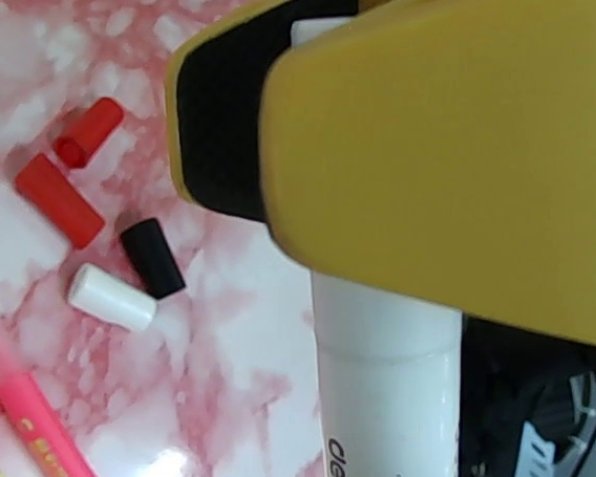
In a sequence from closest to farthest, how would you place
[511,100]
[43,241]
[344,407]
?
[511,100]
[344,407]
[43,241]

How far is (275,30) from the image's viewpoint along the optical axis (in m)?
0.07

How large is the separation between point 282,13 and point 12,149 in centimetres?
22.3

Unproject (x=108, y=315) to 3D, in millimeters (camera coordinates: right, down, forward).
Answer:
(-71, 29, 257)

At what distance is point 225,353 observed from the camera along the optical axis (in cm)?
29.7

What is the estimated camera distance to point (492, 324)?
40.1 cm

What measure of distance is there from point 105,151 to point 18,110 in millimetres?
43

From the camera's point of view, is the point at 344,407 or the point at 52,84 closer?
the point at 344,407

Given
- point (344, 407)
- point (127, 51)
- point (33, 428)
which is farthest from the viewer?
point (127, 51)

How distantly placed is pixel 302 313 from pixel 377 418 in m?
0.27

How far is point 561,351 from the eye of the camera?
0.38m

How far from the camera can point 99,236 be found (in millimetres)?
275

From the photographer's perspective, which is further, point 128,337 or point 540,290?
point 128,337

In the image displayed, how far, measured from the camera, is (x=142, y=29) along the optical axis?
32.4 centimetres

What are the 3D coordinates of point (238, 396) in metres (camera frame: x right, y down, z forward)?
(-0.026, 0.066, 0.294)

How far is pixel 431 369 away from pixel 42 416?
0.19 metres

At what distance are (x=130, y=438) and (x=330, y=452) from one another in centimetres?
20.1

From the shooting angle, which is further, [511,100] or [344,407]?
[344,407]

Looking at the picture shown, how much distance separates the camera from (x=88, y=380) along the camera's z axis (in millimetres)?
251

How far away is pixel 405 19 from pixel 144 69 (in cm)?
28.9

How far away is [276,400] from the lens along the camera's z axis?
30.5cm

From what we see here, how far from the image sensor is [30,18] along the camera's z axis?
0.28 meters

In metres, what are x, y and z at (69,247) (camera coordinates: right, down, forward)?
(-0.089, 0.004, 0.265)
